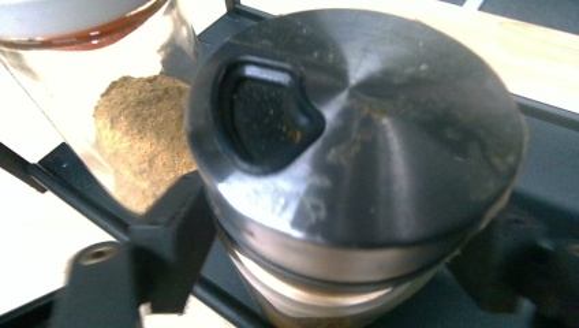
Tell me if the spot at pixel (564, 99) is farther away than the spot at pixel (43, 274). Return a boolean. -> True
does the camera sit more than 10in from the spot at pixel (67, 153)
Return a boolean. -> False
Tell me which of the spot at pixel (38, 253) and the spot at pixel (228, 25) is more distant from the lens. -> spot at pixel (228, 25)
